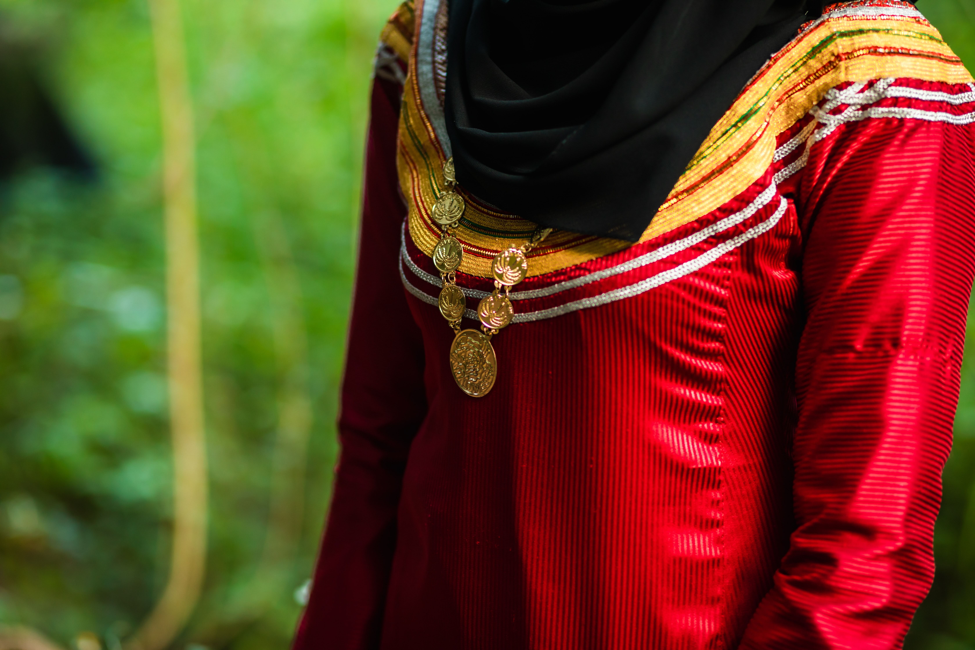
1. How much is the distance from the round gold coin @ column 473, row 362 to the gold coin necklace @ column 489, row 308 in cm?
3.6cm
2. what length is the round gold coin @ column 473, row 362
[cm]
4.1cm
